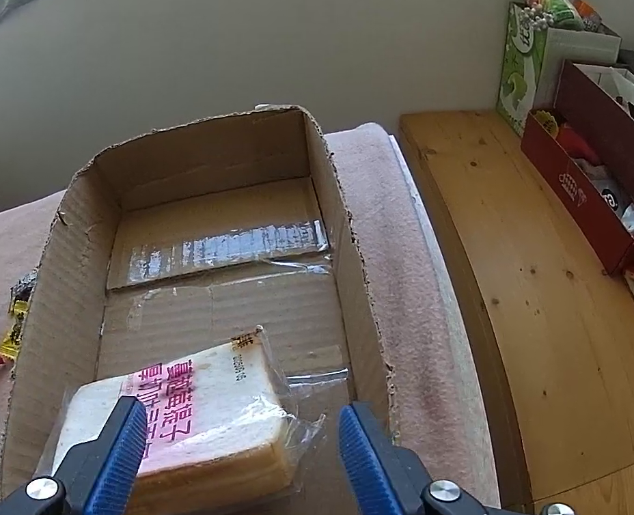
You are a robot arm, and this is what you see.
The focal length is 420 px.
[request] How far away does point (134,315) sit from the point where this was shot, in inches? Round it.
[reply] ~10 inches.
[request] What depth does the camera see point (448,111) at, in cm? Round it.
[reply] ~79 centimeters.
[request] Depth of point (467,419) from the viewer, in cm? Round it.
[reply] ~21 centimeters.
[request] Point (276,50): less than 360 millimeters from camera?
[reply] No.
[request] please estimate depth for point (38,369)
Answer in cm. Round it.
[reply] ~18 centimeters.
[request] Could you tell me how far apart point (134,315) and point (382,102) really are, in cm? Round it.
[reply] ~66 centimeters.
